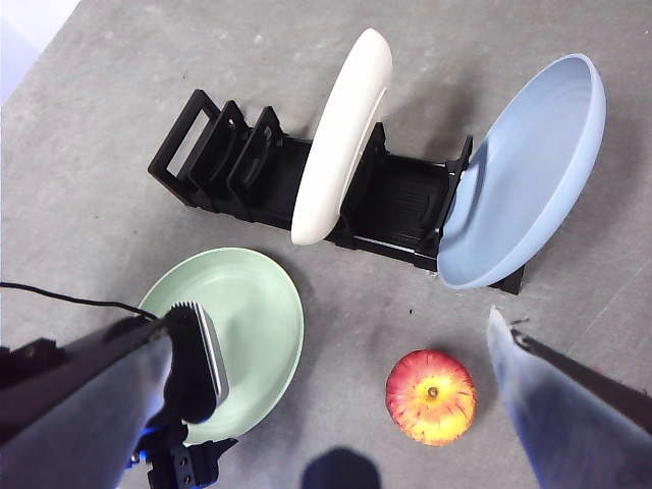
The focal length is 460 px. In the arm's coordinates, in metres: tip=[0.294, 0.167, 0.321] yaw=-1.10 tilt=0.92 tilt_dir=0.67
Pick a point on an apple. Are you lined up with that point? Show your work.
Apple: pixel (431, 395)
Where the gripper would land if lowered straight down: (413, 439)
Error right in the picture ~ 0.016 m
Error up in the picture ~ 0.030 m
Picture right, in the arm's axes = (cos(yaw), sin(yaw)) = (cos(-1.10), sin(-1.10)) = (0.454, -0.891)
Picture up, in the arm's axes = (-sin(yaw), cos(yaw)) = (0.891, 0.454)
Move = error right * picture right + error up * picture up = 0.016 * (0.454, -0.891) + 0.030 * (0.891, 0.454) = (0.034, -0.001) m
Target = tip + move = (0.294, 0.167) + (0.034, -0.001) = (0.328, 0.166) m
Distance to move = sqrt(0.034**2 + (-0.001)**2) = 0.034 m
Lined up (within 0.02 m)? 0.034 >= 0.02, so no
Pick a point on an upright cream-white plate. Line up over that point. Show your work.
Upright cream-white plate: pixel (340, 131)
Where the gripper would land if lowered straight down: (413, 439)
Error right in the picture ~ -0.024 m
Error up in the picture ~ 0.183 m
Picture right, in the arm's axes = (cos(yaw), sin(yaw)) = (cos(-1.10), sin(-1.10)) = (0.454, -0.891)
Picture up, in the arm's axes = (-sin(yaw), cos(yaw)) = (0.891, 0.454)
Move = error right * picture right + error up * picture up = -0.024 * (0.454, -0.891) + 0.183 * (0.891, 0.454) = (0.152, 0.104) m
Target = tip + move = (0.294, 0.167) + (0.152, 0.104) = (0.446, 0.271) m
Distance to move = sqrt(0.152**2 + 0.104**2) = 0.184 m
Lined up already (within 0.02 m)? 0.184 >= 0.02, so no
